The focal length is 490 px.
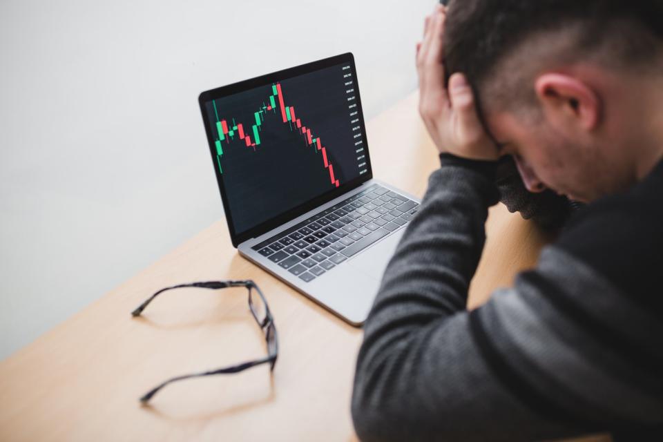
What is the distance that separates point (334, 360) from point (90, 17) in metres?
0.70

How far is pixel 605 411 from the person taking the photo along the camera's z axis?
1.30 feet

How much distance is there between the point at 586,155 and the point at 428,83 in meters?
0.21

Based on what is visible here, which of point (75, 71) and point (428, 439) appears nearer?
point (428, 439)

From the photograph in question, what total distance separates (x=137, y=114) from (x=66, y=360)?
0.50m

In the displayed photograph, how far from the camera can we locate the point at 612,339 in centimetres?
38

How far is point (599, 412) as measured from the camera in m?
0.40

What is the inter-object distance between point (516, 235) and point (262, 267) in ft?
1.42

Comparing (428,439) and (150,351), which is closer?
(428,439)

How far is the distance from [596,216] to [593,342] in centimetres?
11

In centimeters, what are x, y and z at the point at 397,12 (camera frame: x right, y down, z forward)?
(22, -70, 166)

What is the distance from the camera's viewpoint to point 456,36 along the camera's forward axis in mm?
559

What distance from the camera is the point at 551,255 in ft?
1.38

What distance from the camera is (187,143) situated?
43.4 inches

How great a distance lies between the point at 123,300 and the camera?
78cm

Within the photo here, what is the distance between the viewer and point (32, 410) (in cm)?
61

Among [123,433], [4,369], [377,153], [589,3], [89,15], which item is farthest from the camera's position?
[377,153]

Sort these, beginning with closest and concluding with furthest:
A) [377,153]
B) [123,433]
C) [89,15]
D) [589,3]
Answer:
[589,3]
[123,433]
[89,15]
[377,153]

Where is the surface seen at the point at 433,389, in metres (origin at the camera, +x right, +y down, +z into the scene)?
(0.09, 0.15, 0.45)

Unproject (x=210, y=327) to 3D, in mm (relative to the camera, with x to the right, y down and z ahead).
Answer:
(-172, 152, 701)

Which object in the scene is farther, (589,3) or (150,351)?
(150,351)

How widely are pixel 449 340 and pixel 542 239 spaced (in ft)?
1.45

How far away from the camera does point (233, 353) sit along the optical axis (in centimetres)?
66
